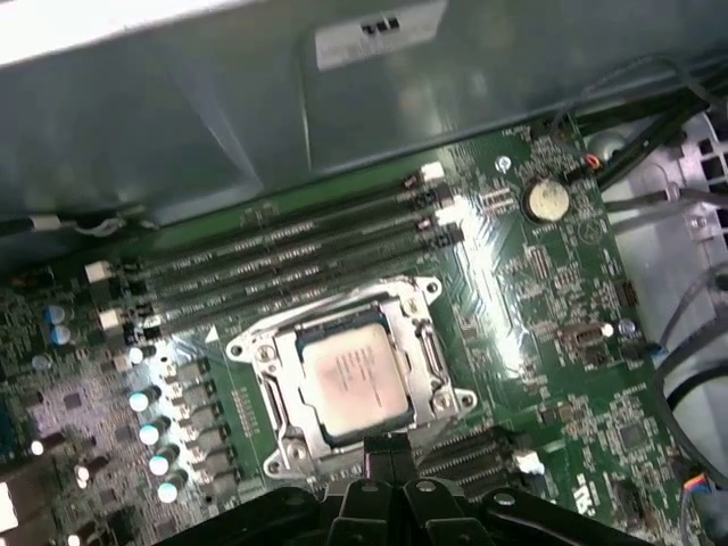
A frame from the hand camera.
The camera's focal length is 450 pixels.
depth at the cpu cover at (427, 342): 20.6 cm.
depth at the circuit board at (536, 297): 21.8 cm.
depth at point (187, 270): 20.2 cm.
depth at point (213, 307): 20.3 cm.
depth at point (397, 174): 21.1 cm.
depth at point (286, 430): 20.1 cm.
